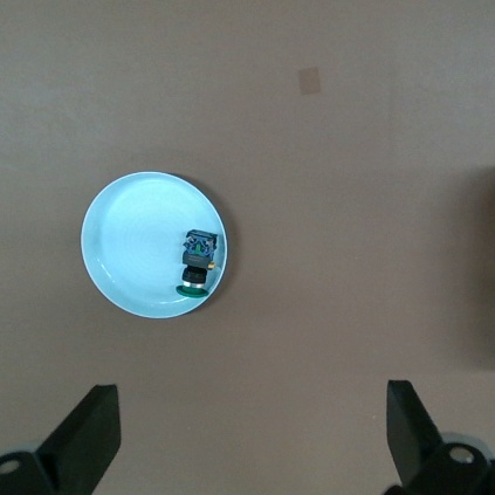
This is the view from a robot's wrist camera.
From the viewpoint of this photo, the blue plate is 572 mm away.
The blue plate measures 184 mm across.
